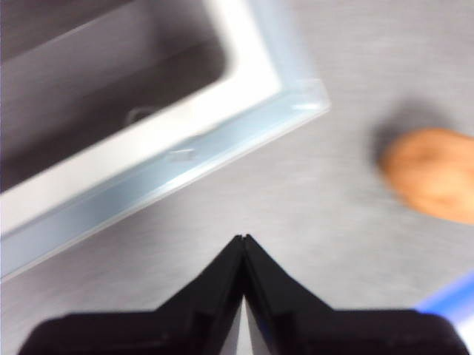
### If the end effector travels 20cm straight along where it's pointed, does it stop short of the potato at (432, 182)?
(a) No (b) Yes
a

### From the wrist camera, does the potato at (432, 182) show up left or right of the gripper?
(a) left (b) right
b

